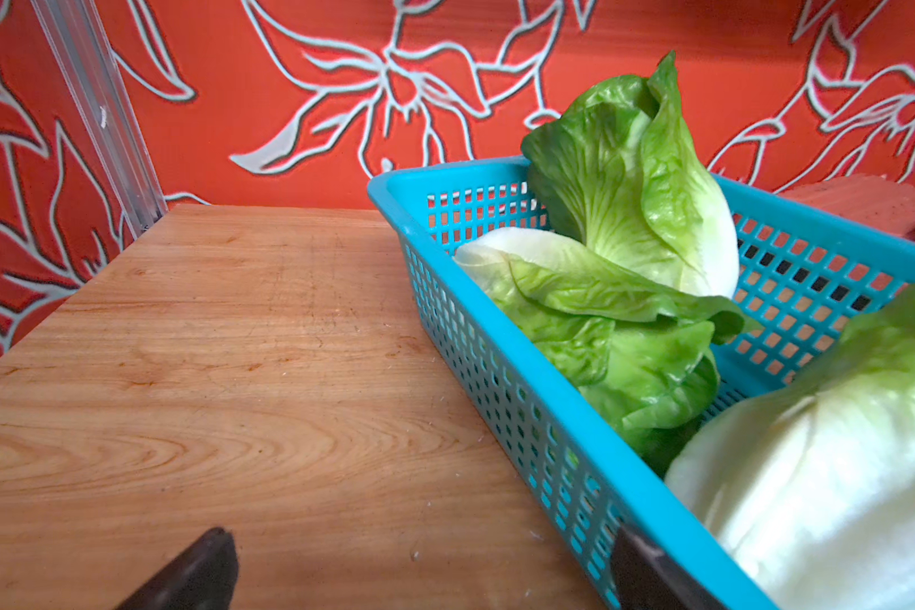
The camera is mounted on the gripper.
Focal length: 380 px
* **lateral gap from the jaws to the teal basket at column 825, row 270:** 9.5in right
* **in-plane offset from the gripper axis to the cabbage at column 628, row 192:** 4.9in right and 2.1in up
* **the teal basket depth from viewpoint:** 9.0in
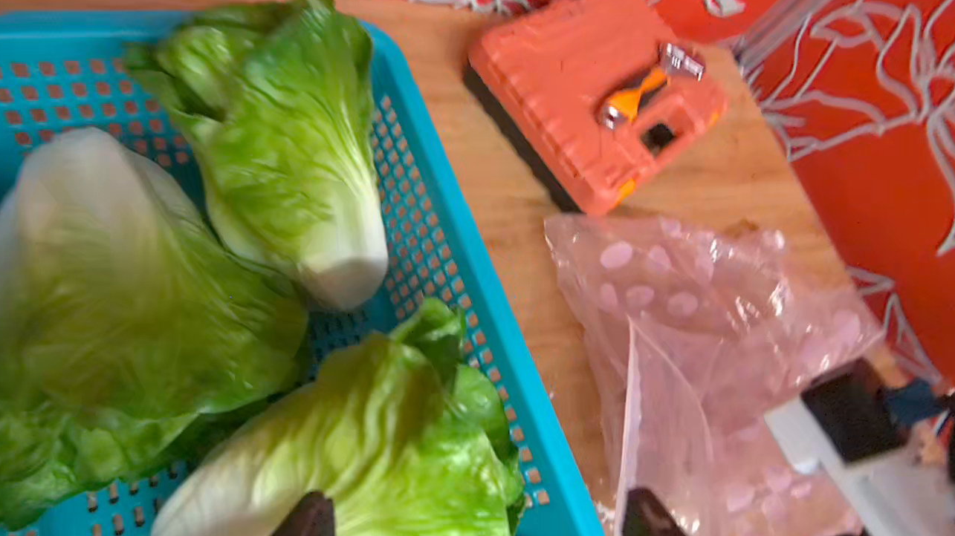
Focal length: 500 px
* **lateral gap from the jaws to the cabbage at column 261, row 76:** 3.7in left
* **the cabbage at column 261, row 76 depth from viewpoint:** 8.6in
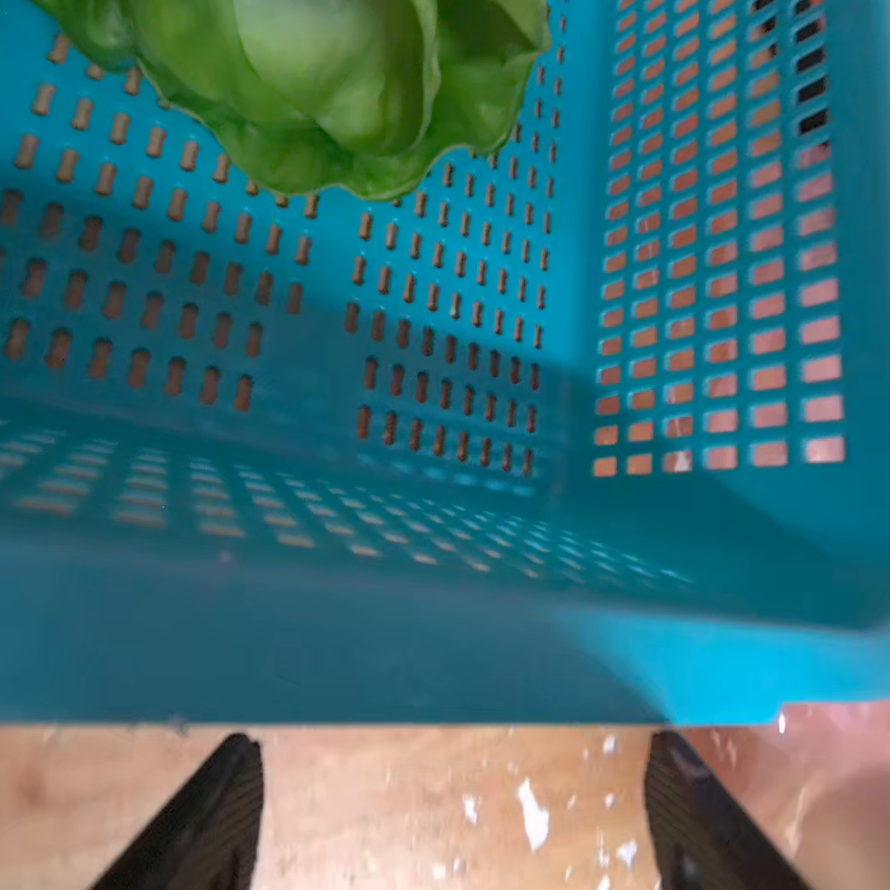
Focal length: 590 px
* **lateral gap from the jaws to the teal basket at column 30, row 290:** 4.1in left
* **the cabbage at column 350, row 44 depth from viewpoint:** 5.6in
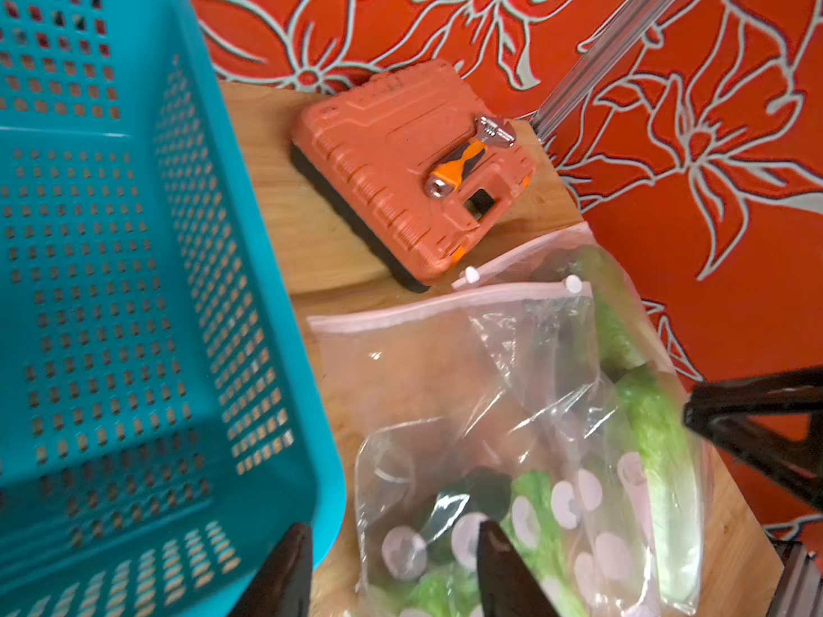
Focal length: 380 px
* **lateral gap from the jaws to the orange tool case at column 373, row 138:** 0.7in left
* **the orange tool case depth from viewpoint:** 14.1in
